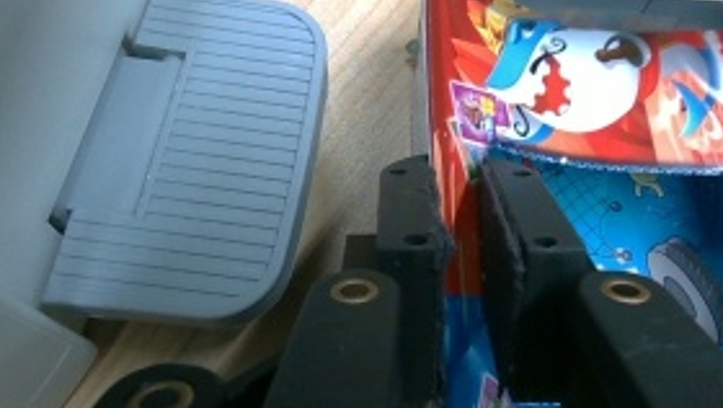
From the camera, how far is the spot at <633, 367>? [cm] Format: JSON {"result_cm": 5.7}
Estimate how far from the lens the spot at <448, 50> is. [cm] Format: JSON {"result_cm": 10.5}
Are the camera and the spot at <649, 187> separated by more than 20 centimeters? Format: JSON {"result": false}
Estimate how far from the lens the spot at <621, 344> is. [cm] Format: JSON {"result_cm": 6.0}
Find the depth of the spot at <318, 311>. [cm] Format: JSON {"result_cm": 6.9}
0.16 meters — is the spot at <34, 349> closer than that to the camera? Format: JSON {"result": true}
